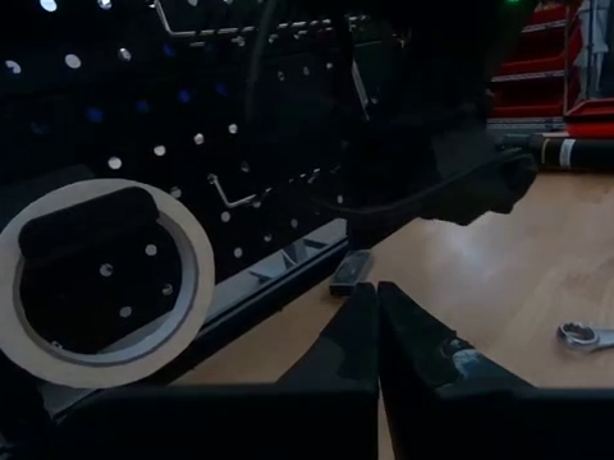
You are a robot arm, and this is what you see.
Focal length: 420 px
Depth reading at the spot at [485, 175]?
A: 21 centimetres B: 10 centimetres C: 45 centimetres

A

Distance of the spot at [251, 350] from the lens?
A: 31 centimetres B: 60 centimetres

A

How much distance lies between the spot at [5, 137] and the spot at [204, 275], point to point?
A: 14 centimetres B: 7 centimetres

A

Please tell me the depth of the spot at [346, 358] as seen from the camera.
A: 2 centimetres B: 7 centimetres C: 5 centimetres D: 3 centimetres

B

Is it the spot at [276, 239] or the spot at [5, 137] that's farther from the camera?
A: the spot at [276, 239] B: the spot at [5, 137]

A

